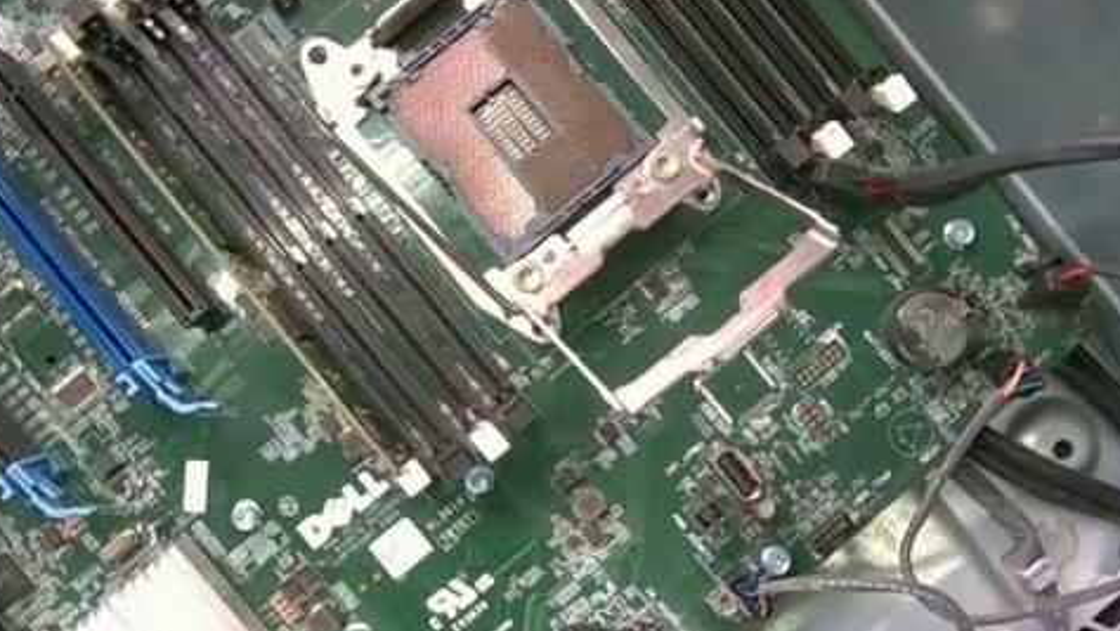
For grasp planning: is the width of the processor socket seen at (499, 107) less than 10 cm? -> Yes
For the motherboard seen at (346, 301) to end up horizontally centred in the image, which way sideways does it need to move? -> Right
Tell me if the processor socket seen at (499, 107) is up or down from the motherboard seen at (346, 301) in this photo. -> Up
